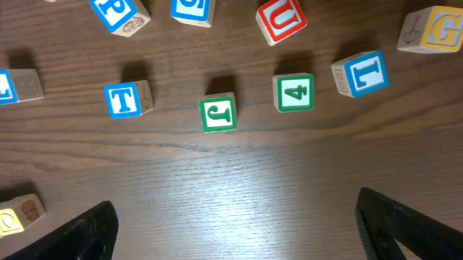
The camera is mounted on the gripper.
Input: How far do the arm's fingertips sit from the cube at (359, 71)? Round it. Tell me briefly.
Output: That's about 16 centimetres.
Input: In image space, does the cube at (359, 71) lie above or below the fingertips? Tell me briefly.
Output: The cube at (359, 71) appears above the fingertips in the photo.
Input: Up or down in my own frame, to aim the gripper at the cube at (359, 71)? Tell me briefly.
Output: You'd move up.
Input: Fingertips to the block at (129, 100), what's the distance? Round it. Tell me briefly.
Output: About 16 centimetres from the block at (129, 100).
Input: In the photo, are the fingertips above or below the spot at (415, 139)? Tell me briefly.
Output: In the photo, the fingertips are below the spot at (415, 139).
